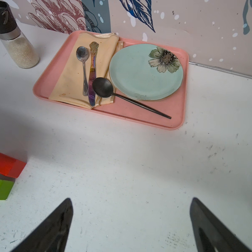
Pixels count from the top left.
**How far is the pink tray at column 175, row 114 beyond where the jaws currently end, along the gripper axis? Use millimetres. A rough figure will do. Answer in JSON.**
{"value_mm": 257}

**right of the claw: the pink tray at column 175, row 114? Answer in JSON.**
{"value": true}

